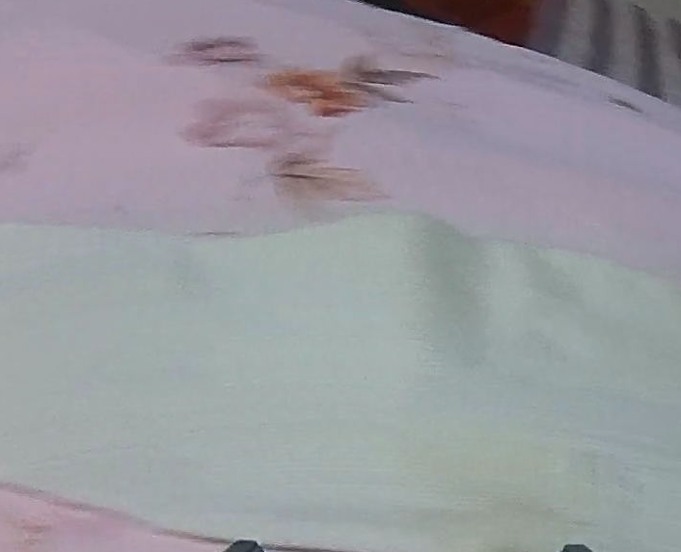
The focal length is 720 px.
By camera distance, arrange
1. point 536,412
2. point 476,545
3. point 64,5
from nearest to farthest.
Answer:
point 476,545 < point 536,412 < point 64,5

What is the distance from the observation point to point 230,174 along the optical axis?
302 mm

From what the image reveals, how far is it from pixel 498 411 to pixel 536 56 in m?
0.336

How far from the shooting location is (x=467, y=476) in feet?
0.665

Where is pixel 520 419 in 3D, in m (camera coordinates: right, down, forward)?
(0.058, 0.046, 0.222)

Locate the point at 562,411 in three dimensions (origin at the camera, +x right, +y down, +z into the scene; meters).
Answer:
(0.074, 0.044, 0.227)

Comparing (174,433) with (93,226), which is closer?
(174,433)

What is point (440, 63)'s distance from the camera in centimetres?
40.6

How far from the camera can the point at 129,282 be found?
0.249 m

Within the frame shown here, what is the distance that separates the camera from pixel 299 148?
318 mm

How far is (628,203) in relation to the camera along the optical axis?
331 millimetres

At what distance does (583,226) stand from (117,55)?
0.833ft

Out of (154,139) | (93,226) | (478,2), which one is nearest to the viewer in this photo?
(93,226)

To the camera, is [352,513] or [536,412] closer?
[352,513]

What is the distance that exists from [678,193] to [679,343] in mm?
122

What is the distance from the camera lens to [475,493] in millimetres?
199

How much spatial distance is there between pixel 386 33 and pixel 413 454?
301 millimetres

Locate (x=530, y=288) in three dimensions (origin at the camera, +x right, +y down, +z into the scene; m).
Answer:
(0.073, 0.004, 0.271)

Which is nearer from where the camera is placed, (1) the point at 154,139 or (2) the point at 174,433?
(2) the point at 174,433

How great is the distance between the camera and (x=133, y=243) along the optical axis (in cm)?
26.5

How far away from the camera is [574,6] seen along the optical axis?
1474mm

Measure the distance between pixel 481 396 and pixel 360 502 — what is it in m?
0.059

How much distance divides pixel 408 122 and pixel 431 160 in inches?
1.25
